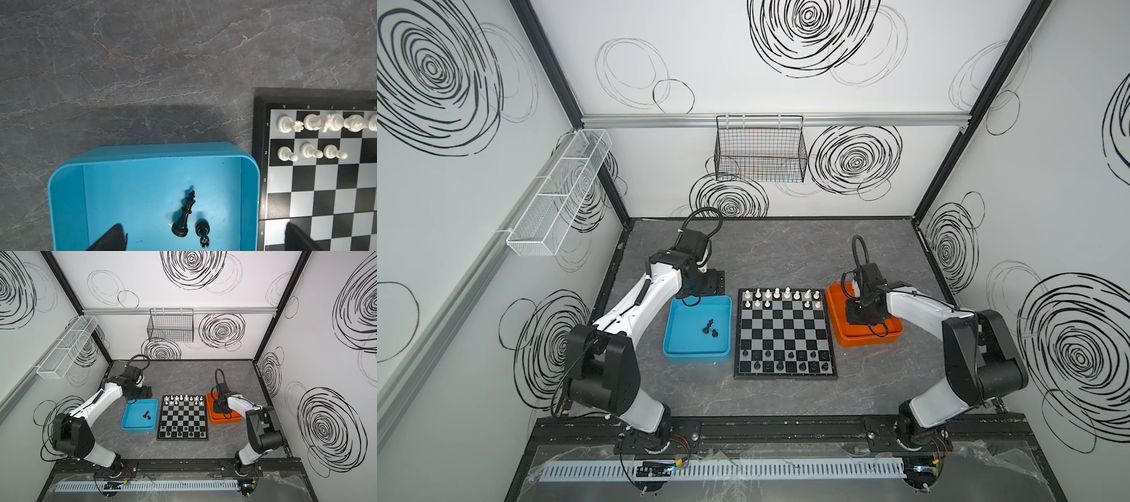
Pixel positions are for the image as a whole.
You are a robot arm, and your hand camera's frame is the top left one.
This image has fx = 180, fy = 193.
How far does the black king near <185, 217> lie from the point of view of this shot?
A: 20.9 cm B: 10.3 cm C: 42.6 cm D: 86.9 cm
A
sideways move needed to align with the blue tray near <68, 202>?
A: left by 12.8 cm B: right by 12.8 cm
A
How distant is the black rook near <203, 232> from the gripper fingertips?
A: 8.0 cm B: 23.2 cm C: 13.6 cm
C
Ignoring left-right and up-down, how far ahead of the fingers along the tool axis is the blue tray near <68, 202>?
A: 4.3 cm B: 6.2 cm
B
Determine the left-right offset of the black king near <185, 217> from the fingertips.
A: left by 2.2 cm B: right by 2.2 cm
A
